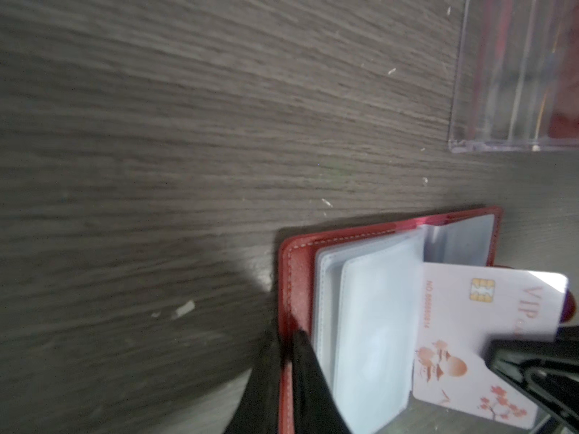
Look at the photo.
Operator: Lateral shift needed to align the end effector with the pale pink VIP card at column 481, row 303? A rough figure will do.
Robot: Right by 4 inches.
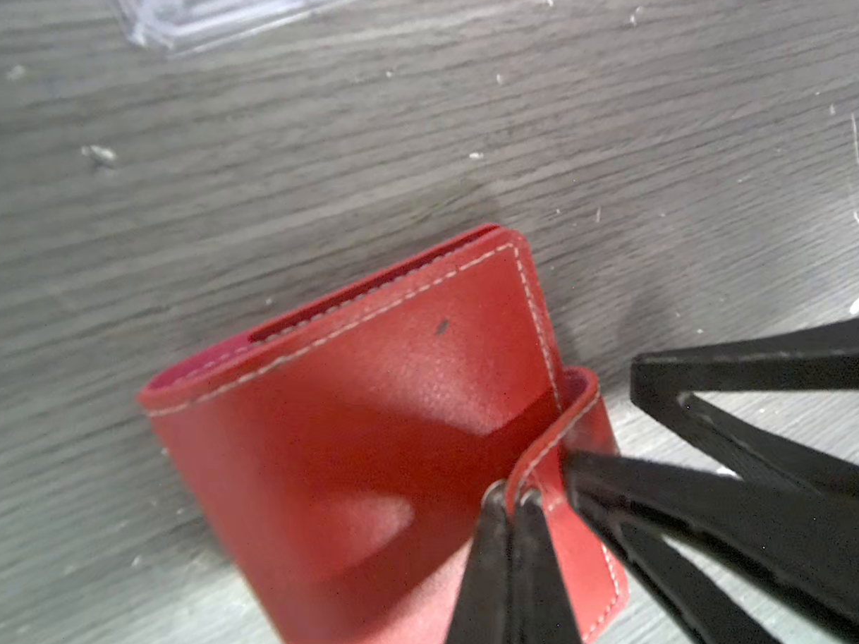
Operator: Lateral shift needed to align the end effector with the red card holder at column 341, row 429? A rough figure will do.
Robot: Left by 1 inch.
